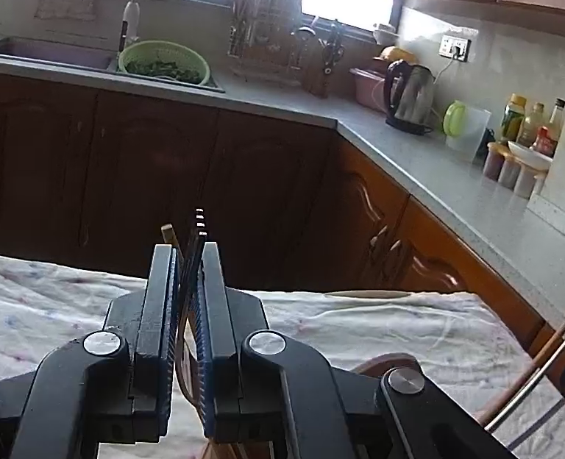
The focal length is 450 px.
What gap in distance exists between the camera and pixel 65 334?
0.379 meters

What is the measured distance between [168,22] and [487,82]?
121.9cm

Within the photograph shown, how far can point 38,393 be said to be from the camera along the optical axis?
60 millimetres

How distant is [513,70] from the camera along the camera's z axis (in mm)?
1326

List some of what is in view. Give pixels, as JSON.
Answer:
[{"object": "fork", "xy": [197, 246]}]

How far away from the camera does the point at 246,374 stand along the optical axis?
7.8cm

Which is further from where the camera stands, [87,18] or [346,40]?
[346,40]

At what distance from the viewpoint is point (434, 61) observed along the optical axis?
1748 mm

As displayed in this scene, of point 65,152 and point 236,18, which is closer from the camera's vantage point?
point 65,152

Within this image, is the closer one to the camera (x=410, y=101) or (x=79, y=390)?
(x=79, y=390)

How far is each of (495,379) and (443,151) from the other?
0.987 meters

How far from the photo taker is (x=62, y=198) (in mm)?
1259

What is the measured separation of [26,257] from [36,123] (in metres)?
0.474

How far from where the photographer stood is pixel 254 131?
1.306 meters

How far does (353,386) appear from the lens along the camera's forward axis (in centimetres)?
7.6

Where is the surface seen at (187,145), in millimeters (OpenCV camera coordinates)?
(-274, -242, 1277)

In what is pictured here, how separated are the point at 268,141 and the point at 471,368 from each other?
975 millimetres

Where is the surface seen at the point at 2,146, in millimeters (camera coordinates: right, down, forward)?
(-811, -221, 1129)
